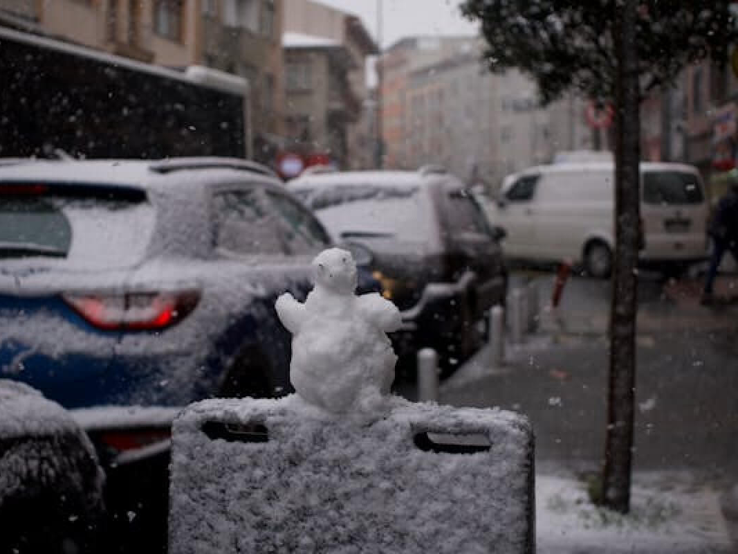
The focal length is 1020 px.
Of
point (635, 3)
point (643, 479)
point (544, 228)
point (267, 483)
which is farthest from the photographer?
point (544, 228)

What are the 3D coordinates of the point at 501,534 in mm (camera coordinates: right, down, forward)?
(300, 585, 2323)

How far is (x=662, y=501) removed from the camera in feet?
16.2

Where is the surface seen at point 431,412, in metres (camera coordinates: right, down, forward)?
(0.15, 0.32, 2.43)

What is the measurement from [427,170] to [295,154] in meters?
19.3

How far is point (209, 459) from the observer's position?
97.4 inches

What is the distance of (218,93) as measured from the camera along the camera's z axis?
443 inches

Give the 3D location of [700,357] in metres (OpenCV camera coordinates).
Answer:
(3.10, 0.75, 9.57)

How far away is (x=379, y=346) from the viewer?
2463mm

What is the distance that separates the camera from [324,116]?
184ft

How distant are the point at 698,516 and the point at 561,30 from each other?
10.2 feet

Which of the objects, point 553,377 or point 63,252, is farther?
point 553,377

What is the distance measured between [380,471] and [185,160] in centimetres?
257

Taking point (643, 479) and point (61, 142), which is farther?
point (61, 142)

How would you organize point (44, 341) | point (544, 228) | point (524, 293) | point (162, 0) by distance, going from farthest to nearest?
1. point (544, 228)
2. point (524, 293)
3. point (162, 0)
4. point (44, 341)

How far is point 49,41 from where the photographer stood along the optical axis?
7578mm

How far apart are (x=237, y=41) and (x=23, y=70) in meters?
14.4

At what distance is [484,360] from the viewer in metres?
9.55

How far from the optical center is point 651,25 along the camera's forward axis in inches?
239

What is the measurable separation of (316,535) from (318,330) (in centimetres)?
48

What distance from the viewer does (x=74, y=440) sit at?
293 cm

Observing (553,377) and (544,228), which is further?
(544,228)

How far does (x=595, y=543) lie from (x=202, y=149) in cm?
731
